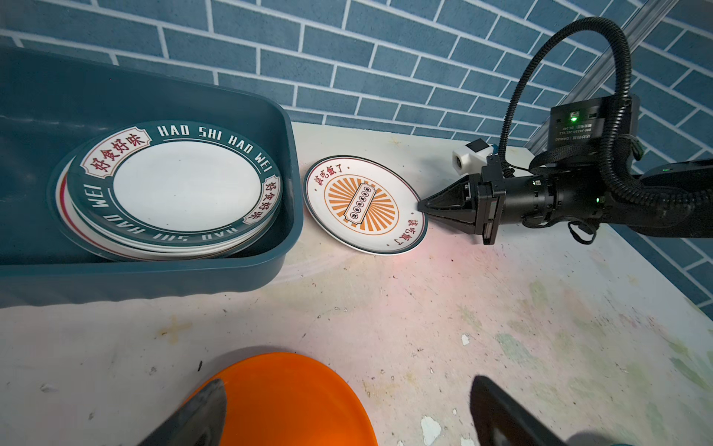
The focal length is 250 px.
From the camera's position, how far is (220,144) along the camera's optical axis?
309 millimetres

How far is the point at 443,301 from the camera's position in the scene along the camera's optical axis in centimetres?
30.2

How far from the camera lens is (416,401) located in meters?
0.23

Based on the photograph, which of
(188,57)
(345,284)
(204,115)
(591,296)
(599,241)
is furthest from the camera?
(599,241)

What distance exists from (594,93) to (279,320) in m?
0.89

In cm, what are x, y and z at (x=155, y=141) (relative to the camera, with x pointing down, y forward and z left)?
(-10.8, 28.0, 21.5)

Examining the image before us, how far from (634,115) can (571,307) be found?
0.24 metres

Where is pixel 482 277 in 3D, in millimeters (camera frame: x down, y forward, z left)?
(44, 344, -187)

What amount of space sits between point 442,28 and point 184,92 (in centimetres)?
42.5

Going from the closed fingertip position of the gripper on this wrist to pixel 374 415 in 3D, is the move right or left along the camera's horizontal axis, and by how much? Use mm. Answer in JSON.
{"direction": "right", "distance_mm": 24}

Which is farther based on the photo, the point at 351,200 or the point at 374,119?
the point at 374,119

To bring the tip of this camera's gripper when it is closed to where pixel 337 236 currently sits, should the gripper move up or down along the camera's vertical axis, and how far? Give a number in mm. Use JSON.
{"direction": "up", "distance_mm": 59}

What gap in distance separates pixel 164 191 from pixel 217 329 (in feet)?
0.47

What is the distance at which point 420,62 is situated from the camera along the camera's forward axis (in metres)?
0.47

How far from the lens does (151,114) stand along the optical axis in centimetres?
30.5

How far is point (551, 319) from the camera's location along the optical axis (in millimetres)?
336

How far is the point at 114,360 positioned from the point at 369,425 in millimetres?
197

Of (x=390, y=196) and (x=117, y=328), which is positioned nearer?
(x=117, y=328)

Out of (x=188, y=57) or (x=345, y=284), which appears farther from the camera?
(x=188, y=57)

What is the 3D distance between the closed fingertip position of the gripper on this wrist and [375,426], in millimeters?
147

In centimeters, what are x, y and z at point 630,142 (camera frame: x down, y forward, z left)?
(-8.9, 23.4, -26.5)

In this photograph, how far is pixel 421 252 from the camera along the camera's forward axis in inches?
13.39

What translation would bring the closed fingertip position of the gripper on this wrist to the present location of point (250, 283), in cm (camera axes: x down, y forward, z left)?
(-1.9, 12.4, 8.4)

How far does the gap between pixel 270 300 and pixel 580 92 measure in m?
0.87

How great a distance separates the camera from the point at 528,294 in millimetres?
351

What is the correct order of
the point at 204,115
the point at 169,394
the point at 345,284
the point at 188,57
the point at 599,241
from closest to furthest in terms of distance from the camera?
the point at 169,394 → the point at 345,284 → the point at 204,115 → the point at 188,57 → the point at 599,241

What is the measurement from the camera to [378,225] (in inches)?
13.46
